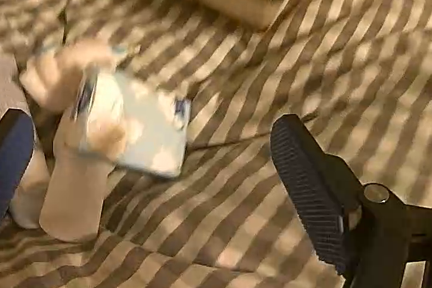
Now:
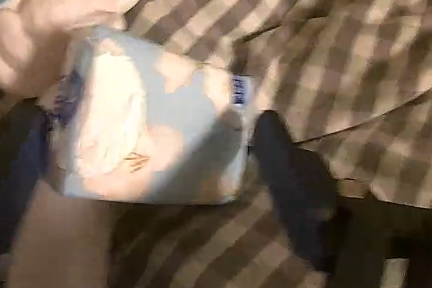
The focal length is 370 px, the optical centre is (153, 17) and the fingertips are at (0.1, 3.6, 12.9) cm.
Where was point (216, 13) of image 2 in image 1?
[179, 65]
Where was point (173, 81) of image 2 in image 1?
[140, 94]
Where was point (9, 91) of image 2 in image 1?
[45, 107]
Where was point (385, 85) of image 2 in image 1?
[283, 109]
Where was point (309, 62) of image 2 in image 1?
[236, 95]
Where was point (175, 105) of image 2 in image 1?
[140, 108]
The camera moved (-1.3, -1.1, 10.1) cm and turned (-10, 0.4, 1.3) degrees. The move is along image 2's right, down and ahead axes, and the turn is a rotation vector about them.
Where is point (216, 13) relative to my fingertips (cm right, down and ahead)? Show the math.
Match in image 1: (179, 65)
Lens distortion: small
With the camera's turn undone = (179, 65) rotated by (10, -0.4, -1.3) degrees = (177, 0)
Shift in x = 177 - 216 = -39 px
Pixels from centre = 177 - 153 = 24 px
Depth = (focal length * move right - pixels from centre * move ahead) / shift = (370 * (-1.3) - 24 * 10.1) / (-39) = (-481 - 242.4) / (-39) = -723.4 / (-39) = 18.5 cm
Right of the camera = (x - centre x) * depth / focal length = (216 - 153) * 18.5 / 370 = 3.1 cm
Down from the camera = (y - centre y) * depth / focal length = (13 - 17) * 18.5 / 370 = -0.2 cm
From the fingertips = (right, down, depth) - fingertips = (3.1, -0.2, 18.5) - (0.1, 3.6, 12.9) = (3.0, -3.8, 5.6) cm
Between the fingers? no
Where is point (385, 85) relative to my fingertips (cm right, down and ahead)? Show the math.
Match in image 1: (283, 109)
Lens distortion: too large to triangulate
Estimated depth: about 13.2 cm
Right of the camera: about 9.8 cm
Down from the camera: about 2.9 cm
From the fingertips = (right, down, depth) - fingertips = (9.8, 2.9, 13.2) - (0.1, 3.6, 12.9) = (9.7, -0.7, 0.3) cm
Between the fingers? no
